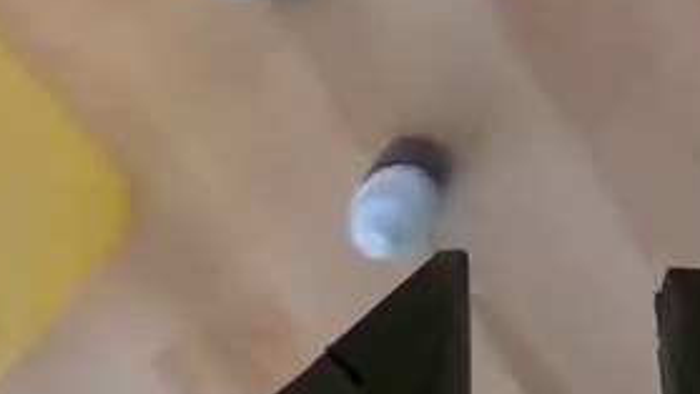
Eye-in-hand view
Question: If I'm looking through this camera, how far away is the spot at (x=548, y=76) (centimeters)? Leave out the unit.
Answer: 19.4

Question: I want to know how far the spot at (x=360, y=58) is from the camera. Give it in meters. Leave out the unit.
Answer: 0.203

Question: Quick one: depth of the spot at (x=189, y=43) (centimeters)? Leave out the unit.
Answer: 21.1

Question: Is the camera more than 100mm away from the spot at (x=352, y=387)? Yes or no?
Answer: No.

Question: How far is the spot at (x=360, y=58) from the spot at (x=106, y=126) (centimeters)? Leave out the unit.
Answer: 6.9

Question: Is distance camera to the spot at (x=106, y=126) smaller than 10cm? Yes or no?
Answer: No.

